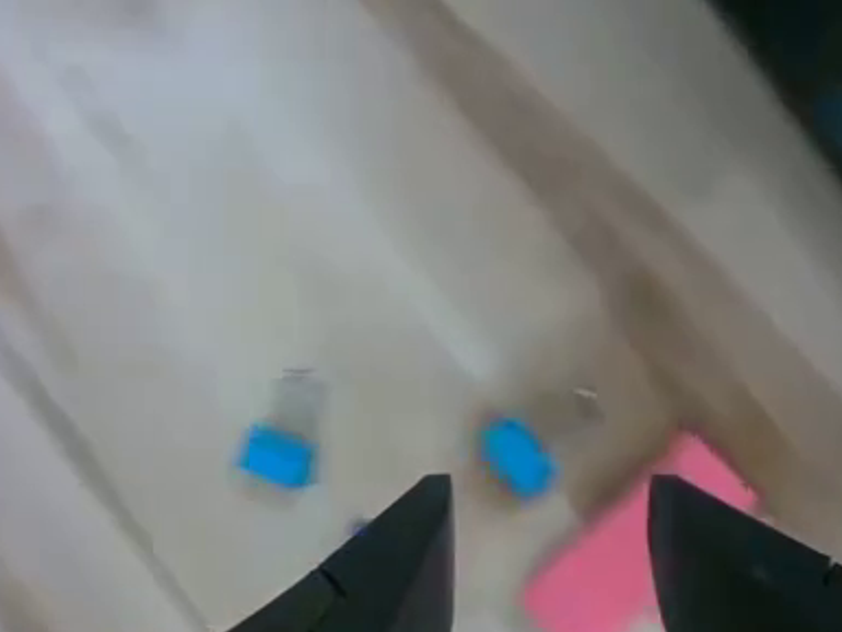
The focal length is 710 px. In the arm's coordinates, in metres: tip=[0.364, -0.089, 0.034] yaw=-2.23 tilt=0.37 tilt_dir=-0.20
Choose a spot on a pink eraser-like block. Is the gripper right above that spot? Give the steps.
Pink eraser-like block: at (587, 595)
Where the gripper would land: (585, 465)
Gap right in the image ≈ 0.001 m
Gap up in the image ≈ -0.026 m
Image right, in the arm's axes = (cos(yaw), sin(yaw)) = (cos(-2.23), sin(-2.23)) = (-0.612, -0.790)
Image up, in the arm's axes = (-sin(yaw), cos(yaw)) = (0.790, -0.612)
Move = gap right · image right + gap up · image up = 0.001 · (-0.612, -0.790) + (-0.026) · (0.790, -0.612) = (-0.021, 0.015) m
Goal = tip + move = (0.364, -0.089) + (-0.021, 0.015) = (0.343, -0.074) m
Distance to move = √((-0.021)² + 0.015²) = 0.026 m
Lined up (within 0.02 m)? 0.026 ≥ 0.02, so no
